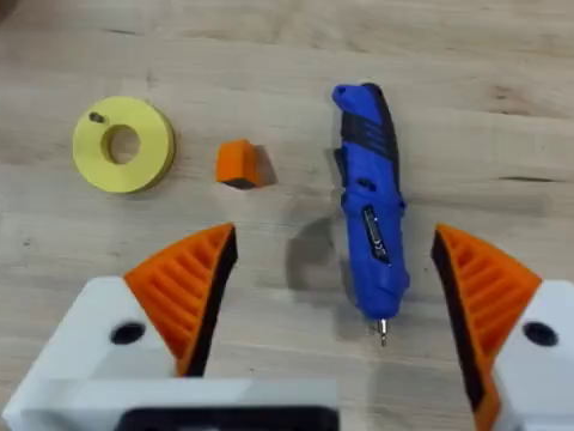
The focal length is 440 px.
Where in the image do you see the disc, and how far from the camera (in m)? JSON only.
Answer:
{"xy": [121, 144], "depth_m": 0.428}

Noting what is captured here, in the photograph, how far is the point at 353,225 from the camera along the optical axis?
373 mm

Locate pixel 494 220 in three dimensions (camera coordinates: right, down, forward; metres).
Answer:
(0.193, 0.005, 0.394)

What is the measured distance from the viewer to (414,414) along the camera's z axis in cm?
40.0

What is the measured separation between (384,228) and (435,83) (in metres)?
0.152

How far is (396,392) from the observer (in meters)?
0.402

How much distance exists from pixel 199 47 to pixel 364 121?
0.587ft

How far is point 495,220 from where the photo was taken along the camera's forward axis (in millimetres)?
394

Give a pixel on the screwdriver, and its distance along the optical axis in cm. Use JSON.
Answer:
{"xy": [367, 204], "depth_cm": 36.7}

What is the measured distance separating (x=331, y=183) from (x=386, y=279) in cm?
10.5

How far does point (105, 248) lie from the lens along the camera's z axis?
0.432 m

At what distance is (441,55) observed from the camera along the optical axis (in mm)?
401

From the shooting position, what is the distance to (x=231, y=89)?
1.382 feet

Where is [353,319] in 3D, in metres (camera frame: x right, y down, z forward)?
(0.062, 0.097, 0.406)

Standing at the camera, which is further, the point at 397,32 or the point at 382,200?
the point at 397,32

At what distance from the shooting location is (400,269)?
36.5 cm

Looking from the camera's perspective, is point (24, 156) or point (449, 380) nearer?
point (449, 380)

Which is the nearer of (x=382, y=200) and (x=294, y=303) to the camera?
(x=382, y=200)

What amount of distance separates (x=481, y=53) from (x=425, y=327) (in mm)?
263
